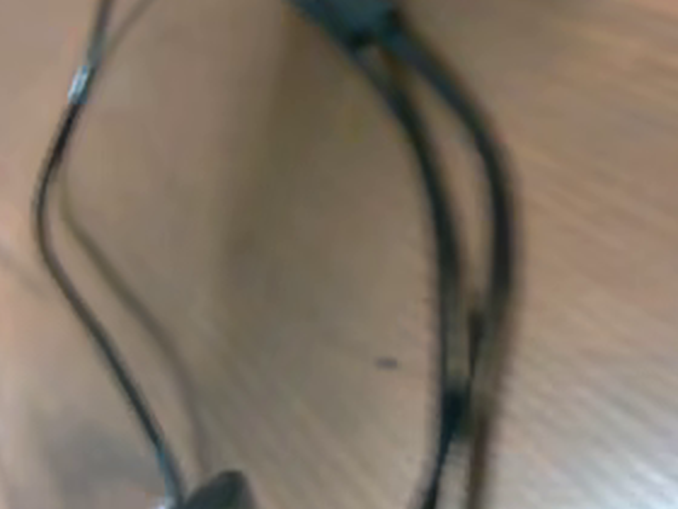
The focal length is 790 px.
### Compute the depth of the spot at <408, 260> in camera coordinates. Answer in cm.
Its depth is about 20.9cm.

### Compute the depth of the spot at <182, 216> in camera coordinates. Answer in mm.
It's about 291mm away.

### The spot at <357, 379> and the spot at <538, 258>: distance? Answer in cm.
About 6.3cm, straight-line.

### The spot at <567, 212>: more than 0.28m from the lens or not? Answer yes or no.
no

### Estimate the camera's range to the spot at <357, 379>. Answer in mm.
213mm or so.

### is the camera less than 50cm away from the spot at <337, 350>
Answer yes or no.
yes

